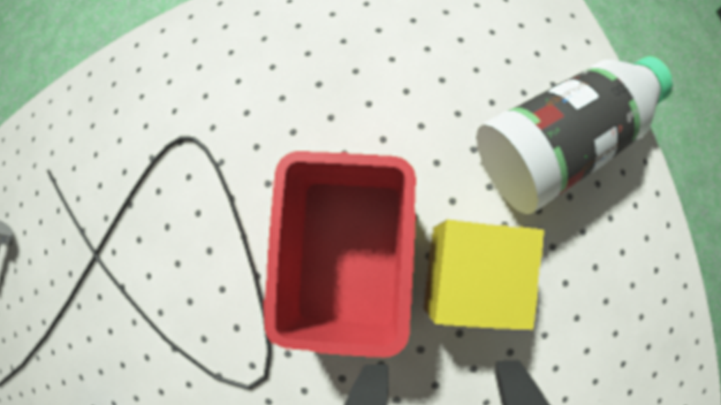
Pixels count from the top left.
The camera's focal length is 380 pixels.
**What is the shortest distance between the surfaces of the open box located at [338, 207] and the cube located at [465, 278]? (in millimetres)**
12 millimeters

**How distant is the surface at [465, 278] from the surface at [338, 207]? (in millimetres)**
79 millimeters

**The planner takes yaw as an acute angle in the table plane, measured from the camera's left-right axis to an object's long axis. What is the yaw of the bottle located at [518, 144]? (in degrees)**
30 degrees

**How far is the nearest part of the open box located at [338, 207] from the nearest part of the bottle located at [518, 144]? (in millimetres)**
45 millimeters

